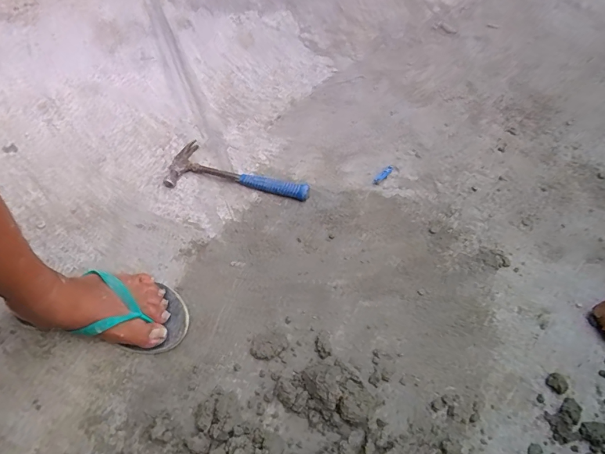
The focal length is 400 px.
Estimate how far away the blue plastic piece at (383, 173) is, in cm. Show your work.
Opposite edges: (373, 183), (392, 166)
Actual size ≈ 4.7 cm
Apparent size = sqrt((392 - 373)^2 + (183 - 166)^2) = 25 px
Distance = focal length * actual size / apparent size = 400 * 4.7 / 25 = 75.2 cm
